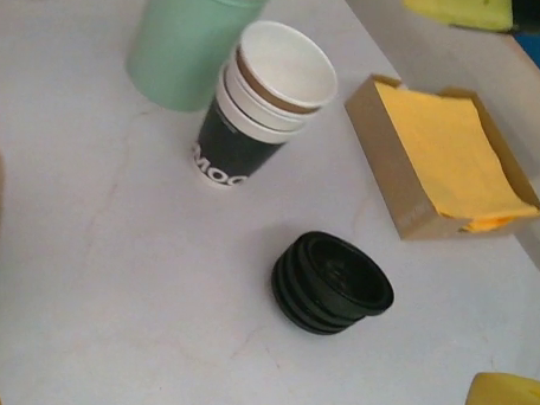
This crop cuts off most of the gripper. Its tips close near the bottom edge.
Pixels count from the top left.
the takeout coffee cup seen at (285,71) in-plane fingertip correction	right: 1.8 inches and up: 0.9 inches
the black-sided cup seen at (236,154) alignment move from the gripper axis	right: 0.3 inches and down: 2.0 inches
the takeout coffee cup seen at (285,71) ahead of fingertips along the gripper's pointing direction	12.5 inches
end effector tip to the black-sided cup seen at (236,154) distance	13.3 inches
